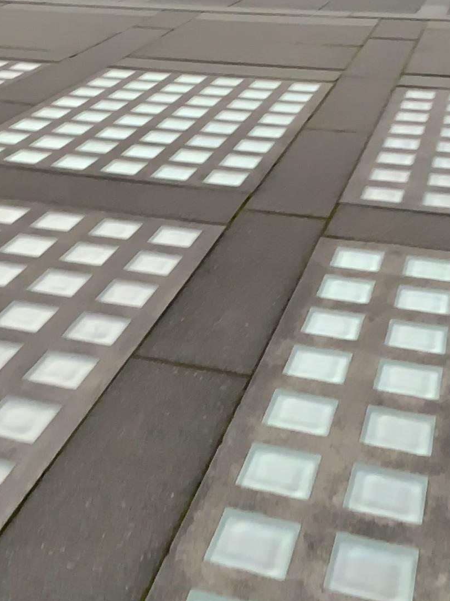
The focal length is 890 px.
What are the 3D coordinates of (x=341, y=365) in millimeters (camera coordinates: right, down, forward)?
(359, 198, 2780)

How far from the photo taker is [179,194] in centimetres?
403

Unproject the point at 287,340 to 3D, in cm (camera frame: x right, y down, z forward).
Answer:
(20, 13, 290)

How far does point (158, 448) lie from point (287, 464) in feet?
1.11

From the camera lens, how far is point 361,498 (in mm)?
2222

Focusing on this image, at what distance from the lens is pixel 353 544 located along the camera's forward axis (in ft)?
6.83

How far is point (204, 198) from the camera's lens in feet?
13.1

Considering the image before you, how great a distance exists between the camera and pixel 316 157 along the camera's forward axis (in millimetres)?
4490

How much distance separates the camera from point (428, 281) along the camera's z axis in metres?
3.29

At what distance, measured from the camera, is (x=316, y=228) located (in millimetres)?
3720

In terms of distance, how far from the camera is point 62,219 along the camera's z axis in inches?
147

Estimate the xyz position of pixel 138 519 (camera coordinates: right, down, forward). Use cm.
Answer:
(-21, 52, 213)

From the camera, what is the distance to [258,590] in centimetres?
195
